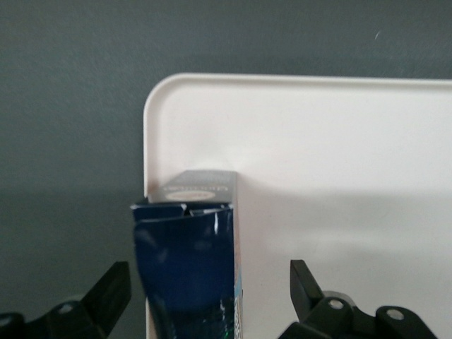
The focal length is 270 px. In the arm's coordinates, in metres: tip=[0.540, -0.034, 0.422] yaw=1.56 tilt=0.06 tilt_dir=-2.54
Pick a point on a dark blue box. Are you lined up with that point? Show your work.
Dark blue box: pixel (187, 262)
Spot straight below the gripper: (207, 260)
Error right in the picture ≈ -0.004 m
Error up in the picture ≈ 0.021 m
Picture right, in the arm's axes = (cos(yaw), sin(yaw)) = (cos(1.56), sin(1.56)) = (0.011, 1.000)
Picture up, in the arm's axes = (-sin(yaw), cos(yaw)) = (-1.000, 0.011)
Move = error right * picture right + error up * picture up = -0.004 * (0.011, 1.000) + 0.021 * (-1.000, 0.011) = (-0.021, -0.004) m
New position = tip + move = (0.540, -0.034) + (-0.021, -0.004) = (0.519, -0.038) m
Distance to move = sqrt((-0.021)^2 + (-0.004)^2) = 0.021 m
Lined up (within 0.02 m)? 0.021 >= 0.02, so no
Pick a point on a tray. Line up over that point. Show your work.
Tray: pixel (339, 156)
Spot straight below the gripper: (207, 260)
Error right in the picture ≈ 0.092 m
Error up in the picture ≈ 0.060 m
Picture right, in the arm's axes = (cos(yaw), sin(yaw)) = (cos(1.56), sin(1.56)) = (0.011, 1.000)
Picture up, in the arm's axes = (-sin(yaw), cos(yaw)) = (-1.000, 0.011)
Move = error right * picture right + error up * picture up = 0.092 * (0.011, 1.000) + 0.060 * (-1.000, 0.011) = (-0.059, 0.093) m
New position = tip + move = (0.540, -0.034) + (-0.059, 0.093) = (0.481, 0.059) m
Distance to move = sqrt((-0.059)^2 + 0.093^2) = 0.110 m
Already lined up (within 0.02 m)? 0.110 >= 0.02, so no
